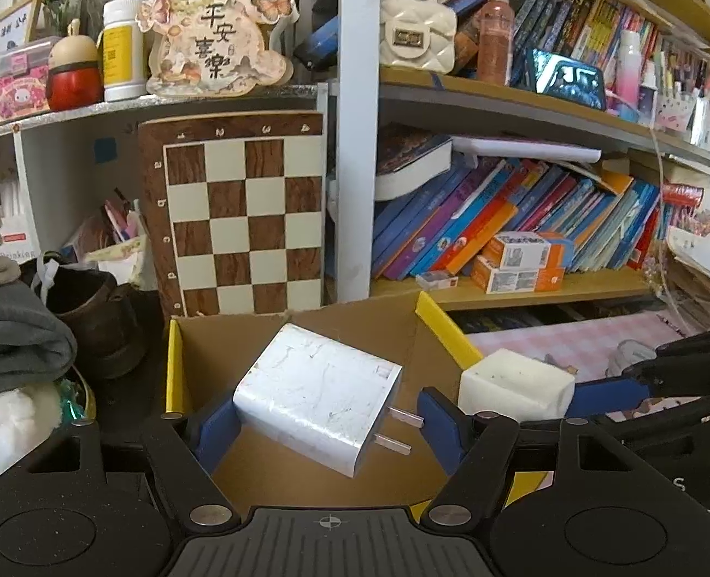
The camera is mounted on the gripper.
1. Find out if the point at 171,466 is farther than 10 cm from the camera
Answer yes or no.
no
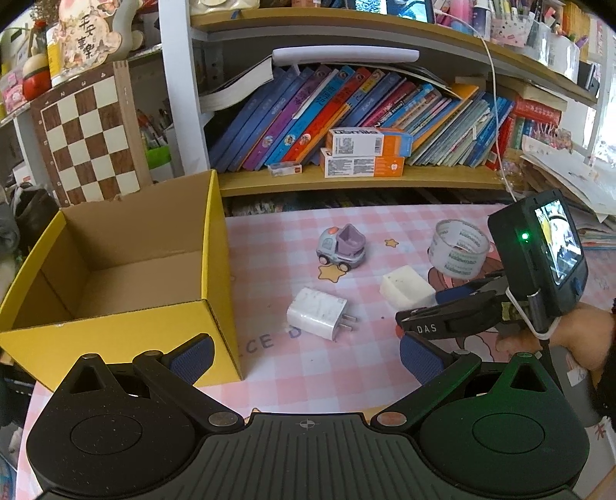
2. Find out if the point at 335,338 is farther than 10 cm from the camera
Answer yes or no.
yes
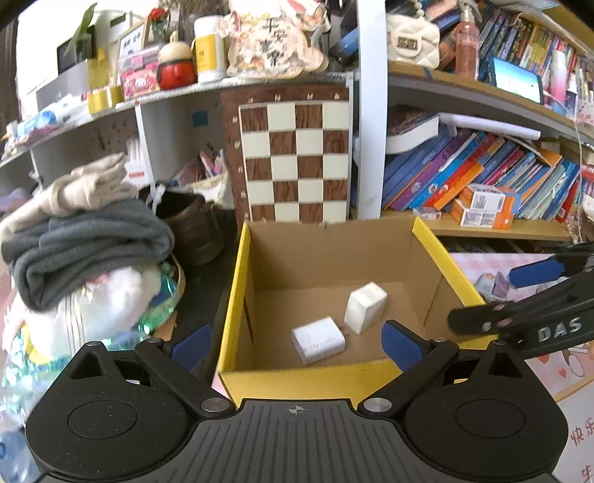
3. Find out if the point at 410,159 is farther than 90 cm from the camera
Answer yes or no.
no
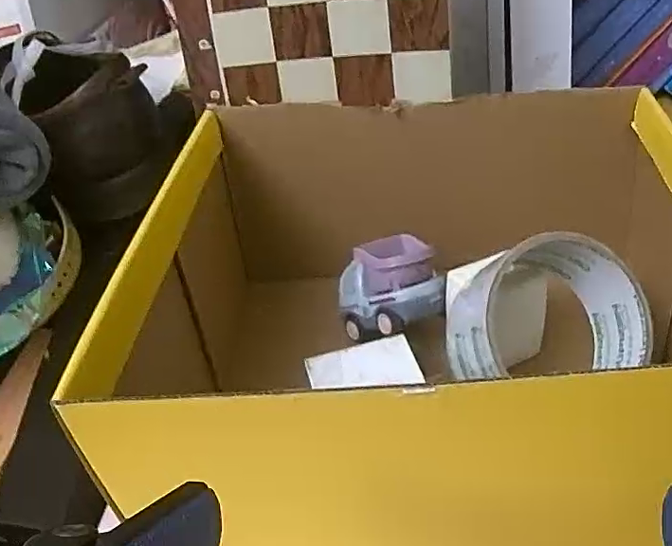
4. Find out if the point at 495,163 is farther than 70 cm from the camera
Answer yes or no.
no
